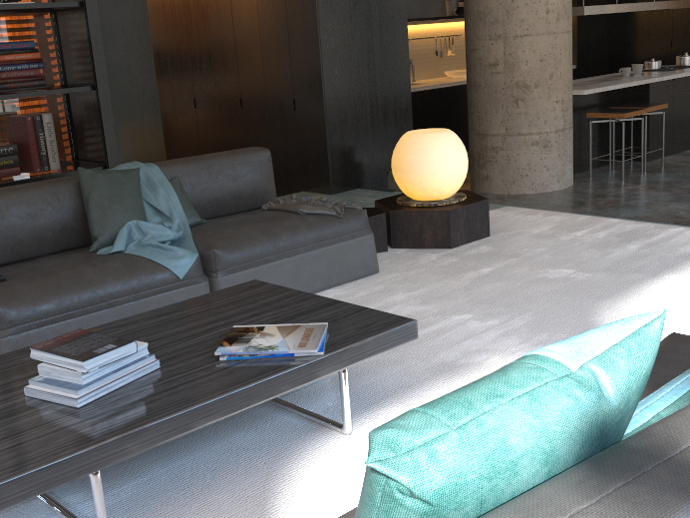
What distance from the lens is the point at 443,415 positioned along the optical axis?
3.77 ft

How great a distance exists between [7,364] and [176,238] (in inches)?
55.8

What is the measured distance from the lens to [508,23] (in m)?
8.55

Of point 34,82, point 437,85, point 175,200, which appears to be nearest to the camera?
point 175,200

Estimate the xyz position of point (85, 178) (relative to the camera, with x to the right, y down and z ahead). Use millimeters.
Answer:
(-1202, -374, 4109)

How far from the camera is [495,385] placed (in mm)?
1206

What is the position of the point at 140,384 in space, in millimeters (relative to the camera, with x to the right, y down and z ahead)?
(-595, 365, 2571)

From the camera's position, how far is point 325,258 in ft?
14.6

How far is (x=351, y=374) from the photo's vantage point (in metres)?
3.33

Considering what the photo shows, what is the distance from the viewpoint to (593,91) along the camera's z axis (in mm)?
9269

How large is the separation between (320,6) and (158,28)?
2.31m

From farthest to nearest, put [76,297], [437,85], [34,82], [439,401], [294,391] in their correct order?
[437,85] > [34,82] > [76,297] > [294,391] > [439,401]

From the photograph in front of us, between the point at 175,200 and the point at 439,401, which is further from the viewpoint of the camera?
the point at 175,200

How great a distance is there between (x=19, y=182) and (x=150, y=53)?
3.94 feet

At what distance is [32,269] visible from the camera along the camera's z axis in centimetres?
377

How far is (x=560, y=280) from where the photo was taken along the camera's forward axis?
14.2ft

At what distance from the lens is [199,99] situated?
8.21 meters

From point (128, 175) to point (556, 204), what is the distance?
5.14 meters

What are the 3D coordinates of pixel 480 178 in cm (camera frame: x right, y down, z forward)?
(140, -84, 918)

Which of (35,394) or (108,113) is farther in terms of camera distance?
(108,113)

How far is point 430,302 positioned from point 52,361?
2.02 meters

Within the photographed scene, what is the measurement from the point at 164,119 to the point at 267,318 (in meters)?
6.07

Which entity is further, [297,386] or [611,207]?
[611,207]
